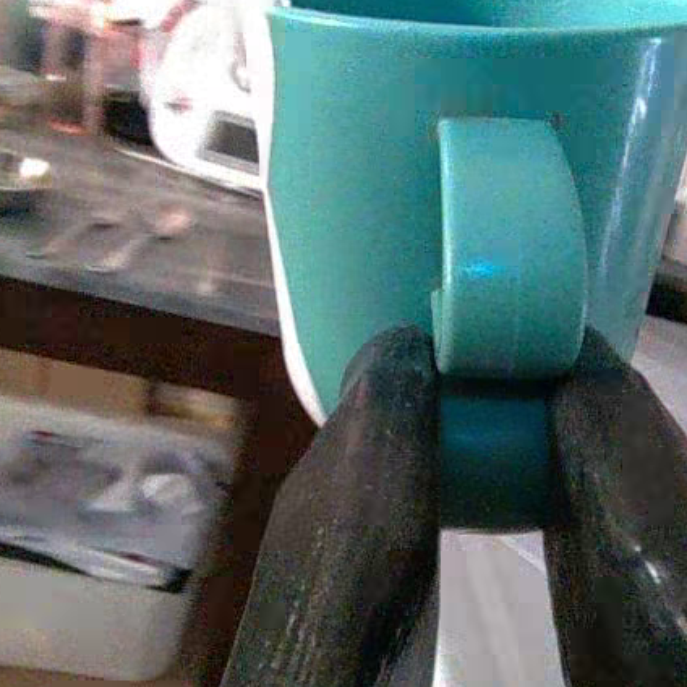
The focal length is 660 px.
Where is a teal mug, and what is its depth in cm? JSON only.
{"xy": [464, 172], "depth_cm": 7.7}
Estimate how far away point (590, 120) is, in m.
0.085
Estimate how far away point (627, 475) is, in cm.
6.3
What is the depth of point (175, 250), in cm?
59.9
